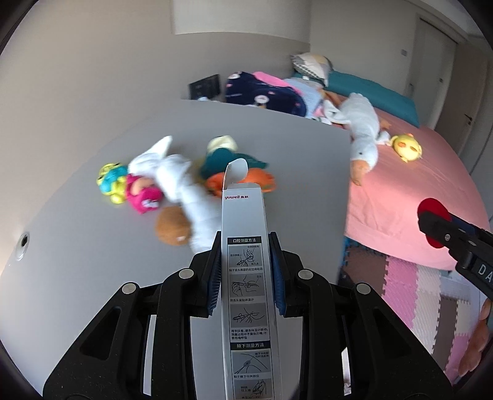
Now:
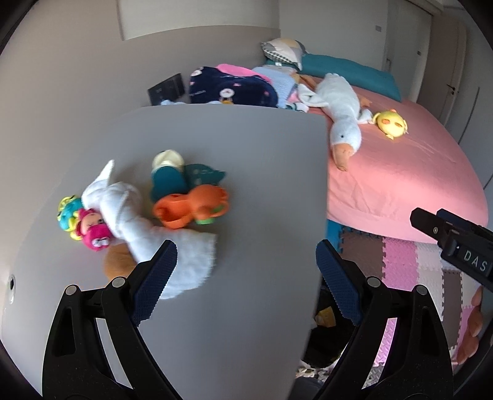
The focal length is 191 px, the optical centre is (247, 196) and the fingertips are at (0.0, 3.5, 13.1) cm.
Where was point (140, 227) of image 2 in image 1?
[198, 192]
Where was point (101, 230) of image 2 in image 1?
[153, 193]
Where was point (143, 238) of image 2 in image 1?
[201, 201]
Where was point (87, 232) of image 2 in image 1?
[139, 192]
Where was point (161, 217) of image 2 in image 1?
[214, 188]
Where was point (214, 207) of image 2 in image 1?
[265, 185]
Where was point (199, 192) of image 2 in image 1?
[252, 172]
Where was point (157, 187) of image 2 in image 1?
[210, 165]
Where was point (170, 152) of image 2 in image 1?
[228, 137]
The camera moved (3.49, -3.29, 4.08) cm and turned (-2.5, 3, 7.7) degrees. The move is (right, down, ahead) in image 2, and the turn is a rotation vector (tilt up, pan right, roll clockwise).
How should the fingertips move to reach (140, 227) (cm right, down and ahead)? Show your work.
In image 1: (198, 192)
Lens distortion: too large to triangulate
Depth by eye ≈ 14.8 cm
Right of the camera ≈ -9.5 cm
Down from the camera ≈ 2.7 cm
From the fingertips = (right, down, depth) − fingertips = (-9.5, 2.7, 14.8) − (0.0, 3.5, 13.1) = (-9.5, -0.8, 1.7) cm
Is that point where the fingertips would close? no
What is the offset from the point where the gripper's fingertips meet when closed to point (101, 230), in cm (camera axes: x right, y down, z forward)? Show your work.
In image 1: (153, 193)
Lens distortion: too large to triangulate
Depth by eye ≈ 15.4 cm
Right of the camera ≈ -15.3 cm
Down from the camera ≈ 3.6 cm
From the fingertips = (right, down, depth) − fingertips = (-15.3, 3.6, 15.4) − (0.0, 3.5, 13.1) = (-15.3, 0.1, 2.3) cm
Is that point where the fingertips would close? no
